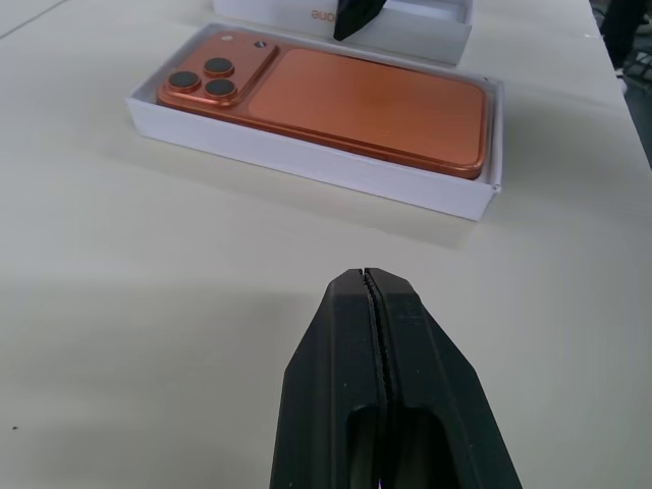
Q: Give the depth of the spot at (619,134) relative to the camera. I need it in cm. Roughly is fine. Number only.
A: 24
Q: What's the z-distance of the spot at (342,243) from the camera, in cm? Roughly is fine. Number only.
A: 17
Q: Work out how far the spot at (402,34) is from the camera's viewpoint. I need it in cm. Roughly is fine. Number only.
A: 26
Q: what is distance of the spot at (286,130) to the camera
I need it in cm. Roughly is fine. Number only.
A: 18
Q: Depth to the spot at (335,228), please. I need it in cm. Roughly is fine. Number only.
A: 18
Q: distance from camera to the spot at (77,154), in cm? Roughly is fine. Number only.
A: 20
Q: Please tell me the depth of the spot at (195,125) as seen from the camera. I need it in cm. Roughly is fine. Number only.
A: 19
